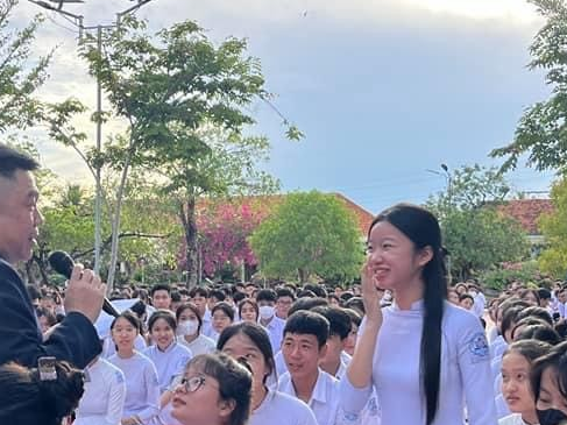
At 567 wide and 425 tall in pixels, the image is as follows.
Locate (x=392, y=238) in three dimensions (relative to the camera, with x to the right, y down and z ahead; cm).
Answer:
(40, 10, 364)

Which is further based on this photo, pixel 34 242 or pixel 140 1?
pixel 140 1

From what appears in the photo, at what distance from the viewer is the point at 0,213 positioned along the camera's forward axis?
2829 mm

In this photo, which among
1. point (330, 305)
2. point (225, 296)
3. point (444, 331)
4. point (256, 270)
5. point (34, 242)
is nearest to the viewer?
point (34, 242)

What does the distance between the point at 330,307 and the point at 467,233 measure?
2891cm

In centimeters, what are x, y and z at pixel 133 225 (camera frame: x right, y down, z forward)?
(-526, 45, 3398)

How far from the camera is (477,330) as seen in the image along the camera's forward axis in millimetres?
3634

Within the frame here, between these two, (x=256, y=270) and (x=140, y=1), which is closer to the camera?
(x=140, y=1)

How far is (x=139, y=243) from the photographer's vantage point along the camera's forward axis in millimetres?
35393

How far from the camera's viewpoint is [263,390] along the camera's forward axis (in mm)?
4288

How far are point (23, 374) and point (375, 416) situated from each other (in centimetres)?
362

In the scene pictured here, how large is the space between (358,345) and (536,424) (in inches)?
45.5

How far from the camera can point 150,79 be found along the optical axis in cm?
1761

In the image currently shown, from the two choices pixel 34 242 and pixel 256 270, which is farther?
pixel 256 270

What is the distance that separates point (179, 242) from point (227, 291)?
20.5m

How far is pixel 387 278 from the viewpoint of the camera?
3665 millimetres

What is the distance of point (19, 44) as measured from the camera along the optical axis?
52.9ft

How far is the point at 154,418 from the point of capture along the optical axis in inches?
306

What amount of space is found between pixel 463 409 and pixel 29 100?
14.1m

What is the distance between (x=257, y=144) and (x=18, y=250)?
92.5 ft

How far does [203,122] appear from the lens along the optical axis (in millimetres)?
18520

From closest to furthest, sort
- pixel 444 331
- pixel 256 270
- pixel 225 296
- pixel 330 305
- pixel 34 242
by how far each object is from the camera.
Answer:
pixel 34 242 → pixel 444 331 → pixel 330 305 → pixel 225 296 → pixel 256 270

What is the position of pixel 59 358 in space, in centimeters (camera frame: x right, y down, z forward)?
(-60, 39, 259)
